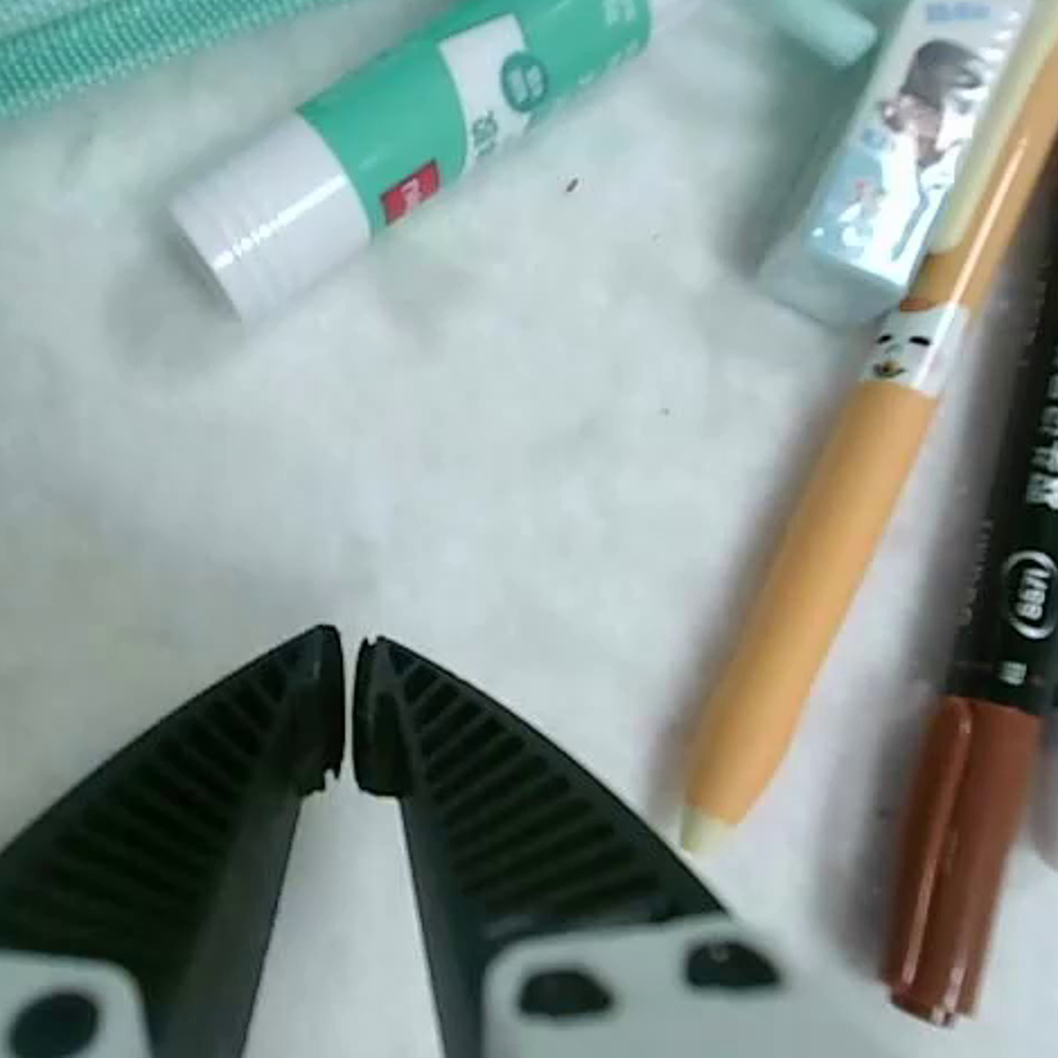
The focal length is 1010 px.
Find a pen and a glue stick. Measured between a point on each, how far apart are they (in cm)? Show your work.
Pen: pixel (874, 450), depth ≈ 15.3 cm
Glue stick: pixel (420, 120), depth ≈ 14.5 cm
Offset in the image plane ≈ 8.2 cm
Depth offset = 15.3 − 14.5 = 0.8 cm
Total distance = √(offset in the image plane² + depth offset²) = √(8.2² + 0.8²) = 8.2 cm
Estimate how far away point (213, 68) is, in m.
0.160
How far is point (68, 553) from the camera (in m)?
0.152
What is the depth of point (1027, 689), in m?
0.150
